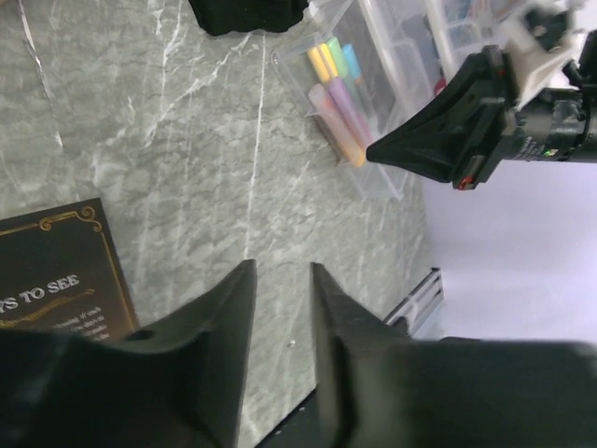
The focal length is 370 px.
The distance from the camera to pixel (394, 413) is 1.3 inches.
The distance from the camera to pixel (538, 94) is 10.6 inches.
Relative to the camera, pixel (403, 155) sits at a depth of 13.1 inches.
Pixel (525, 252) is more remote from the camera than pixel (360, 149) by 7.4 inches.
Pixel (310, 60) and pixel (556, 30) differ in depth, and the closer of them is pixel (556, 30).
